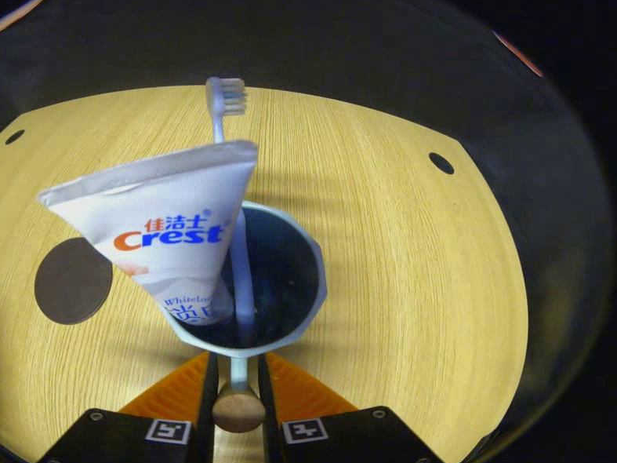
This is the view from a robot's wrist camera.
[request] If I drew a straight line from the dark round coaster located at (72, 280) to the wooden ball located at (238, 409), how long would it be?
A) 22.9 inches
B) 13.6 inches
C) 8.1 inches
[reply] C
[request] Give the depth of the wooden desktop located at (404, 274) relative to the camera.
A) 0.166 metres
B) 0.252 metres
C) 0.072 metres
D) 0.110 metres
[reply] B
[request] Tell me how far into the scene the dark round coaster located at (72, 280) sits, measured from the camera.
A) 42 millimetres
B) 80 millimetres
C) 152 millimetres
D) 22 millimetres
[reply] C
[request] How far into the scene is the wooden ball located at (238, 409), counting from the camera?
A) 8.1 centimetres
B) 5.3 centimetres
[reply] A
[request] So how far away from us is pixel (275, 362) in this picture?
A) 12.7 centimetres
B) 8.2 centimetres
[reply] A
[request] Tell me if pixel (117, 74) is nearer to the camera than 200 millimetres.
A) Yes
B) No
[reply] B
